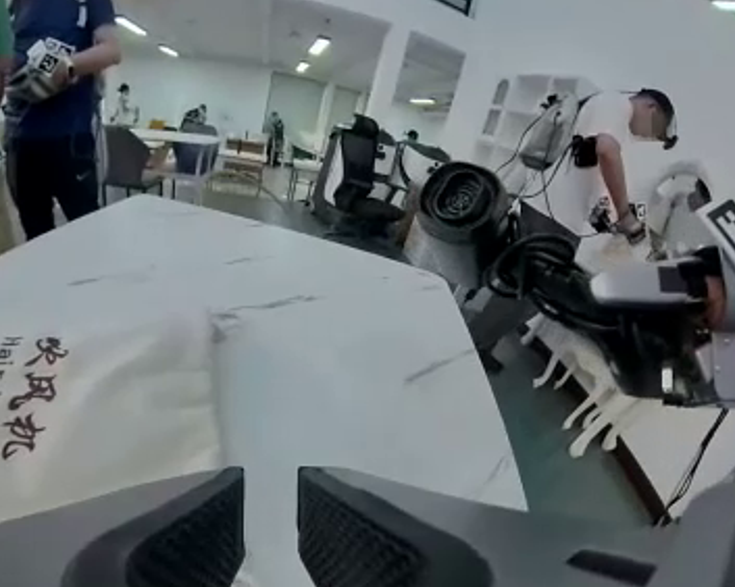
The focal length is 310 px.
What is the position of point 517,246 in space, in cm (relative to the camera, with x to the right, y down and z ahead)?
(12.5, -3.9, 26.5)

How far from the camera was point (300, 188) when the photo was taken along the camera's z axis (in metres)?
4.396

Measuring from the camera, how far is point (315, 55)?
4.330 m

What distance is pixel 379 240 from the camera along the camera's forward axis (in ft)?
10.932

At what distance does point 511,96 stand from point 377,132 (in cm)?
122.8

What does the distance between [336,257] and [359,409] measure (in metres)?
0.352

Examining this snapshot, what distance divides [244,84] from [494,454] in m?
5.930

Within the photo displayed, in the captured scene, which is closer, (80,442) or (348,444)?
(80,442)

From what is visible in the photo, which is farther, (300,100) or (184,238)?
(300,100)

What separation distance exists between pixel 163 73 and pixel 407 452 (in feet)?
21.238

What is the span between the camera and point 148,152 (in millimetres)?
1588

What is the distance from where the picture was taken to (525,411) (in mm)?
1725

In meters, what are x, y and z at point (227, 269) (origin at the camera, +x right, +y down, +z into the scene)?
(-0.202, -0.038, 0.429)

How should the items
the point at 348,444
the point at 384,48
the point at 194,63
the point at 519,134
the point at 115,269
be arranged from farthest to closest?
the point at 194,63
the point at 384,48
the point at 519,134
the point at 115,269
the point at 348,444

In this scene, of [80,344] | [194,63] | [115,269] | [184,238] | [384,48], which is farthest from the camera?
[194,63]

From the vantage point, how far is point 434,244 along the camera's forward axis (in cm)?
26.8

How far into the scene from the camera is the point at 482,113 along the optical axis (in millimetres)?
3012

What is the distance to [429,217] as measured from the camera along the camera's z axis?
25.5 centimetres

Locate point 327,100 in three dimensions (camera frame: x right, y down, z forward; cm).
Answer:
(-49.5, -318.2, 479.8)

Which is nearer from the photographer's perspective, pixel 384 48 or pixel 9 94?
pixel 9 94

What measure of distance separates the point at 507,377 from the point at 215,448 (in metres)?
2.070

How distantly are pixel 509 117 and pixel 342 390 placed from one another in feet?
10.195

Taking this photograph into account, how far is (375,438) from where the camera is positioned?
0.275m
